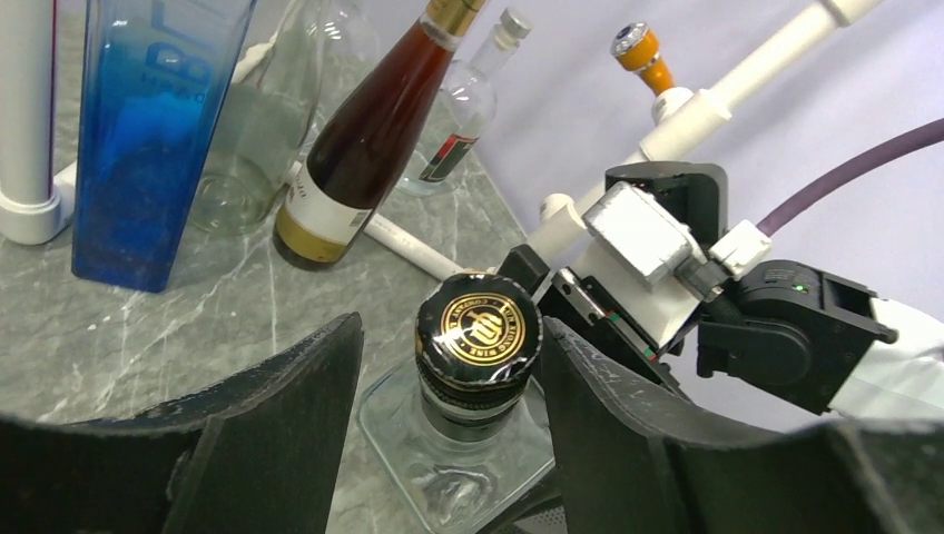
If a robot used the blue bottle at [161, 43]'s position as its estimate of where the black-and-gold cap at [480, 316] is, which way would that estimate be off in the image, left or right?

left

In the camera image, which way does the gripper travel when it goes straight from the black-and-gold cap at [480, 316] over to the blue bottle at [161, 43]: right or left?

left

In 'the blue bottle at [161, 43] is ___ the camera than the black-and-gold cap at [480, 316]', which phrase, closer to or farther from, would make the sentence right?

farther from

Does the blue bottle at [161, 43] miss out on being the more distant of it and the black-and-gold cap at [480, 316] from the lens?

no

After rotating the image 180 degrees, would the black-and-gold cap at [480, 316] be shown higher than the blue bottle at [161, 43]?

yes

